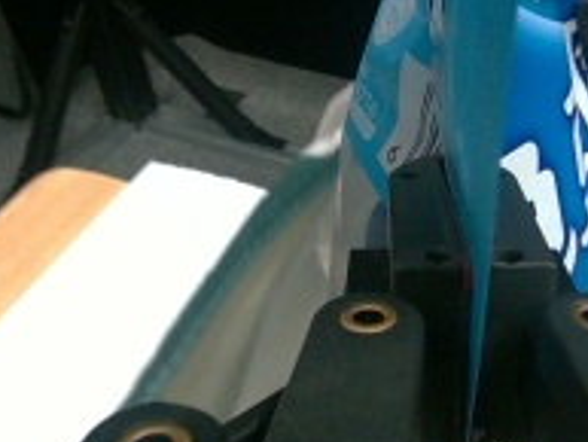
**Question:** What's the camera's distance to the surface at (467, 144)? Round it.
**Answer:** about 8cm

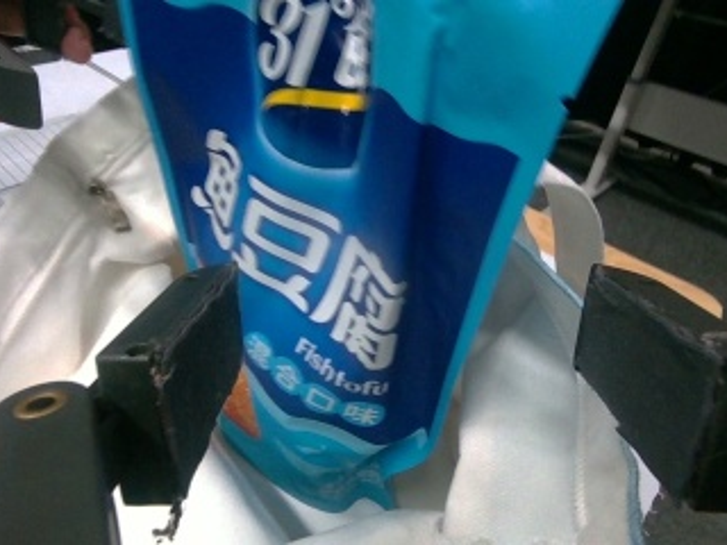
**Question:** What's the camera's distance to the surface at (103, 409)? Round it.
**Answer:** about 7cm

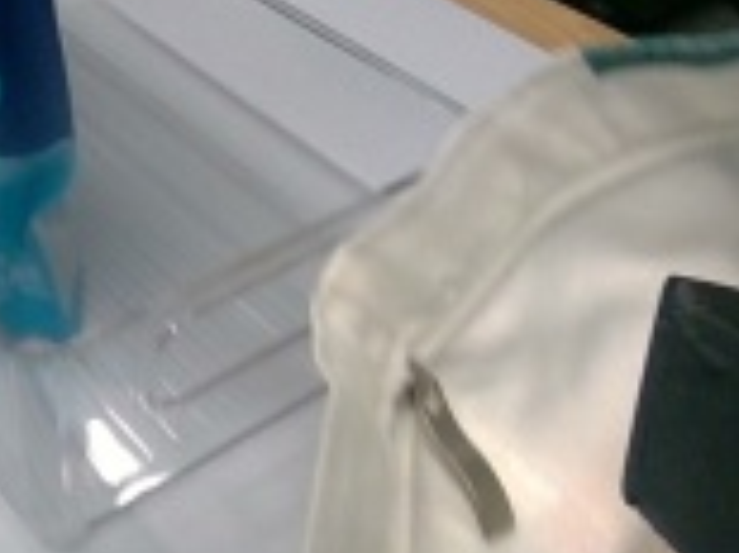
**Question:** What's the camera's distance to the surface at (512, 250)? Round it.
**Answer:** about 22cm

